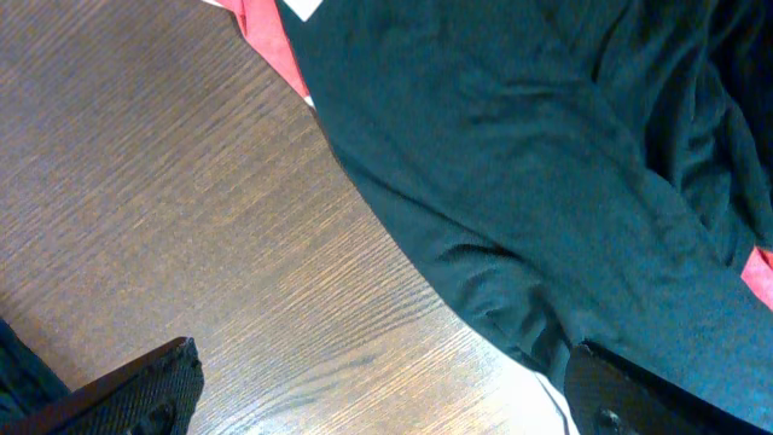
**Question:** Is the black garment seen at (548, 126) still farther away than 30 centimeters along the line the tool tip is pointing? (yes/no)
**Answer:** no

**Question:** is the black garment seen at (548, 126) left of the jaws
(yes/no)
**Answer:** no

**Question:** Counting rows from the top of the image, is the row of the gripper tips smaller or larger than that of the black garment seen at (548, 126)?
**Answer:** larger

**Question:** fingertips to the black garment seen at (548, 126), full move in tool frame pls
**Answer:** right by 10.2 centimeters, then up by 2.1 centimeters, then forward by 17.3 centimeters

